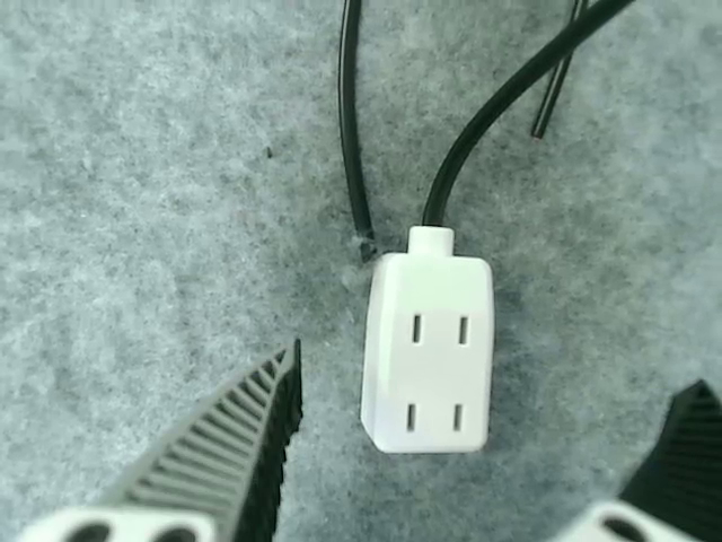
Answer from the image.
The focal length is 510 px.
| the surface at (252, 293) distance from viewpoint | 13.9 centimeters |
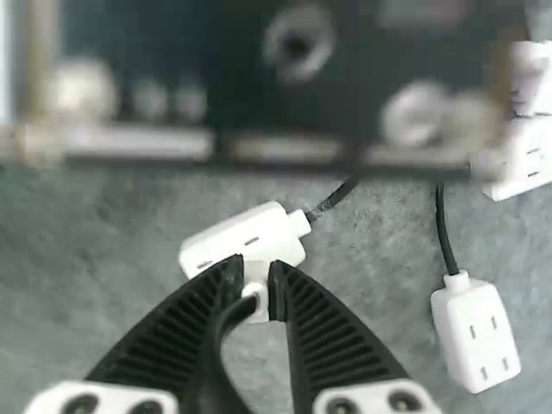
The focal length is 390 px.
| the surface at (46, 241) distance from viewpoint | 17.0 centimeters |
